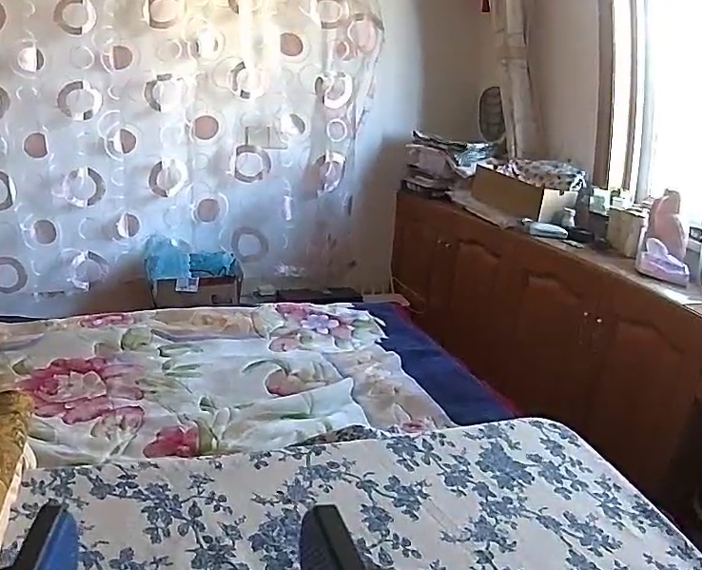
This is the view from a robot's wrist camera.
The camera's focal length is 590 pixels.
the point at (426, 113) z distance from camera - 2.38 m.
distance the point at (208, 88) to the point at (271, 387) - 1.26 m.
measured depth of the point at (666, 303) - 1.32 m.
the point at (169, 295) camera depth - 1.92 m.
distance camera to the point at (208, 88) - 1.96 m.
